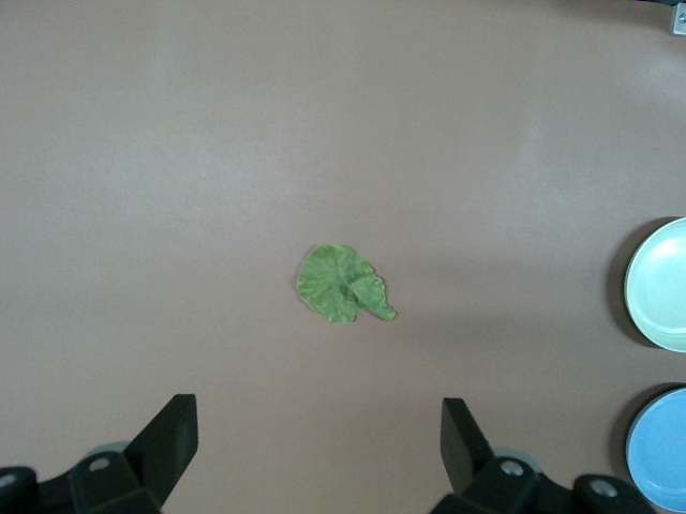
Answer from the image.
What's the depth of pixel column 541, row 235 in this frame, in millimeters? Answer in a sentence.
From the viewpoint of this photo, pixel column 541, row 235 is 600 mm away.

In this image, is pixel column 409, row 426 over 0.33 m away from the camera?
Yes

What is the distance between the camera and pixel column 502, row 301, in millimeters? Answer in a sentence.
Pixel column 502, row 301 has a depth from the camera of 607 mm.

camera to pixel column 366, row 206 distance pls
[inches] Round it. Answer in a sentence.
Relative to the camera, pixel column 366, row 206 sits at a depth of 23 in.

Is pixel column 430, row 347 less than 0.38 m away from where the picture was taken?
No

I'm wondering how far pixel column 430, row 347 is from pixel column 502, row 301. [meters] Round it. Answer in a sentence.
The real-world distance between pixel column 502, row 301 and pixel column 430, row 347 is approximately 0.12 m.

